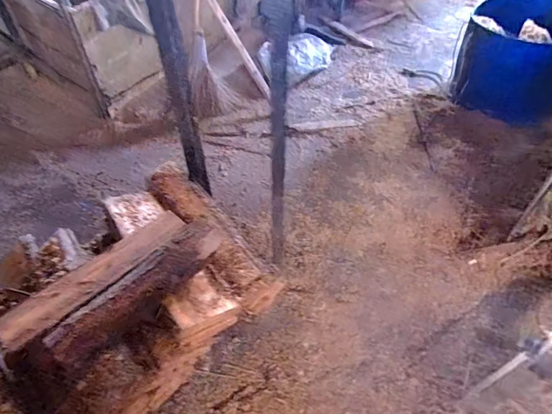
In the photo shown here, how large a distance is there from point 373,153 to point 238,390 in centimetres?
126.5

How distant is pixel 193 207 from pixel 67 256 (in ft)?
1.256

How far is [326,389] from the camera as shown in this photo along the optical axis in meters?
1.248

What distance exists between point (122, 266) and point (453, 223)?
1.344 m

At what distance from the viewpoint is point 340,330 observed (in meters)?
1.373

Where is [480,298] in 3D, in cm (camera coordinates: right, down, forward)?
(73.5, 33.1, 147.3)

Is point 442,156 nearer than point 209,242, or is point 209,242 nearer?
point 209,242

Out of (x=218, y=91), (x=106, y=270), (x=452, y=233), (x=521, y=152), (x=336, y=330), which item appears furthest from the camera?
(x=218, y=91)

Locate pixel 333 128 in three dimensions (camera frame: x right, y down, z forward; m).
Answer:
(0.296, -0.413, 2.081)

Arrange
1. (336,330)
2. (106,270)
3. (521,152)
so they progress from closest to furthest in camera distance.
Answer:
1. (106,270)
2. (336,330)
3. (521,152)

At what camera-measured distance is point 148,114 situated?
2202 mm

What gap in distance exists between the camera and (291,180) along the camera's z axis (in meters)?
1.783

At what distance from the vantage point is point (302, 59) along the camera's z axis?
2417mm

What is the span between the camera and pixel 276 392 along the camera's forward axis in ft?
4.087

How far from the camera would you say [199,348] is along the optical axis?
0.998 m

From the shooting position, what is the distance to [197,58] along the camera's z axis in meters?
2.035

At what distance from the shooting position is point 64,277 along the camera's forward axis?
3.047 feet

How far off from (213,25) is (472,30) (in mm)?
1409

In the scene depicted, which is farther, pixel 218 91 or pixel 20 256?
pixel 218 91

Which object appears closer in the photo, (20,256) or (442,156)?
(20,256)

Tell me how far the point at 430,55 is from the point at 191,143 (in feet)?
6.412

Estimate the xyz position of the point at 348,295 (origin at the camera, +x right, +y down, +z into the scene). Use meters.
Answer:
(0.264, 0.326, 1.465)

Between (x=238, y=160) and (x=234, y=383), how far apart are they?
1.011 m
